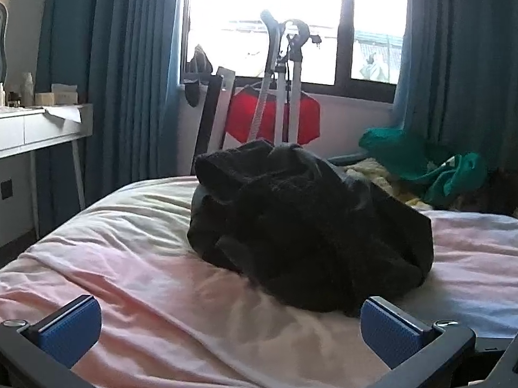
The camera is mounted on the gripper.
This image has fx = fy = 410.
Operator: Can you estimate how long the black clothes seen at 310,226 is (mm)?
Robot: 345
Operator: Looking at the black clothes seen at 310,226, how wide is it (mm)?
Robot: 183
